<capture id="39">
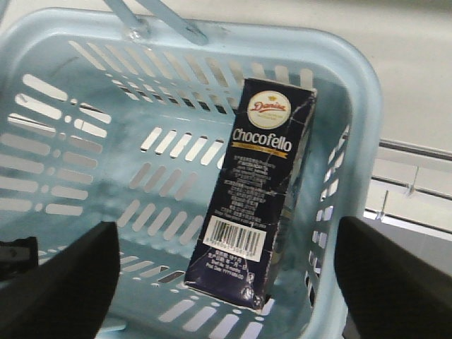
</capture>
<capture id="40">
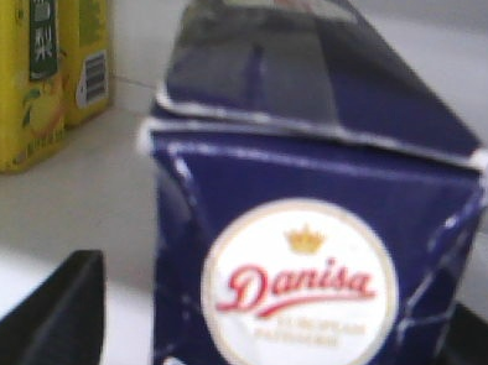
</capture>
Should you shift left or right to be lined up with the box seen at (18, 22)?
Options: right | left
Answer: left
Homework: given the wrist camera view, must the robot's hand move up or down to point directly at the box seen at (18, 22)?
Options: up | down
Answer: up
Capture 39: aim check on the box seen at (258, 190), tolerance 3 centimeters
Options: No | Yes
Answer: Yes
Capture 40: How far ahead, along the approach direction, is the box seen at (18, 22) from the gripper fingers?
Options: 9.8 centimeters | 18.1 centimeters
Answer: 18.1 centimeters
